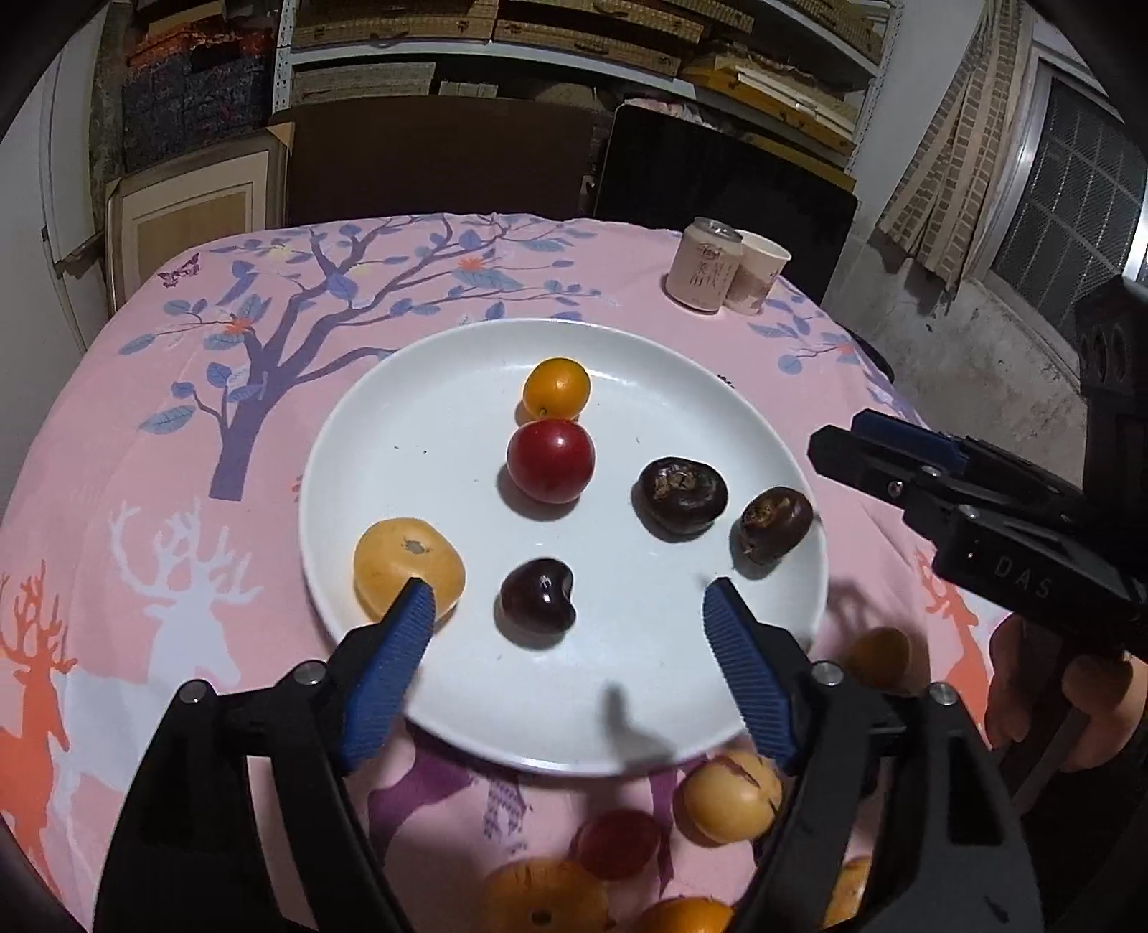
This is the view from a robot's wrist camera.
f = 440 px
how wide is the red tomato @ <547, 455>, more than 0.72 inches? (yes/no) Yes
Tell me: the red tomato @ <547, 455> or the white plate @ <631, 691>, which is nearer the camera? The white plate
